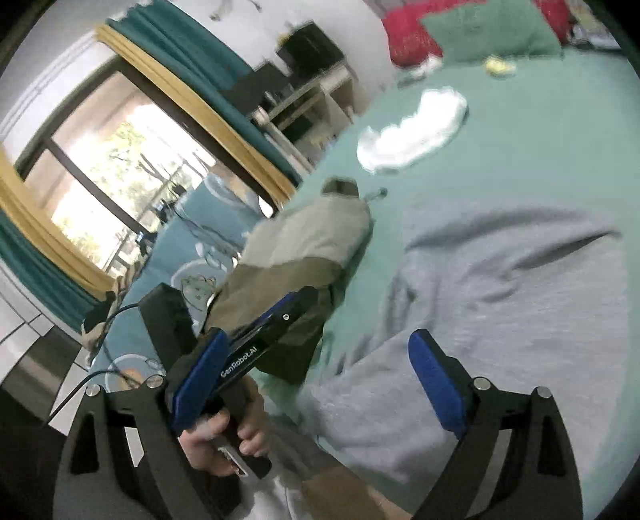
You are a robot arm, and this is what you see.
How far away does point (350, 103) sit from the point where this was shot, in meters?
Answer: 1.812 m
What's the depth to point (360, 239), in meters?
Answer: 0.405 m
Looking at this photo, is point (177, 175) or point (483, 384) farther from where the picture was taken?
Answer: point (177, 175)
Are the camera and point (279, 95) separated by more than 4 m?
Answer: nope
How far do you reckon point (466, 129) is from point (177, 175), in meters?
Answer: 3.322 m
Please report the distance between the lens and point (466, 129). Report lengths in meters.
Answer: 0.410 m
